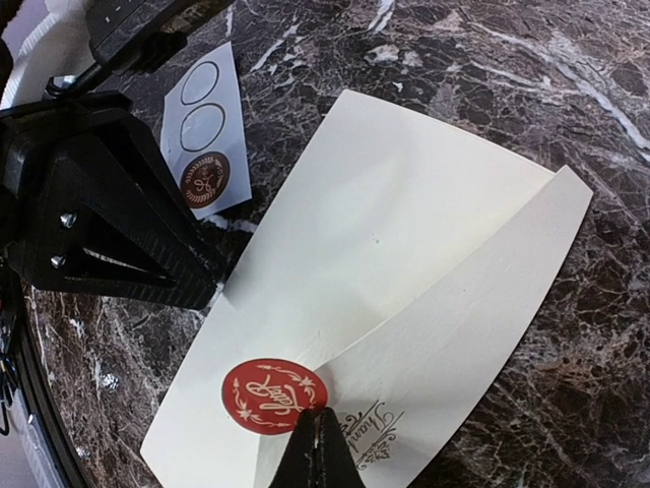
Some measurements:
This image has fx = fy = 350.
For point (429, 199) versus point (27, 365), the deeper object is point (27, 365).
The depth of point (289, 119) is 6.3 inches.
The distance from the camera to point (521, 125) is 4.3 inches.
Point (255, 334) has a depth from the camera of 5.5 inches.
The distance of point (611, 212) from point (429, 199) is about 2.6 inches.
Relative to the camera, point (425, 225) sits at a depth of 4.6 inches.
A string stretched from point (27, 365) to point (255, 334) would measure 12.2 inches.
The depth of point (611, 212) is 3.4 inches.
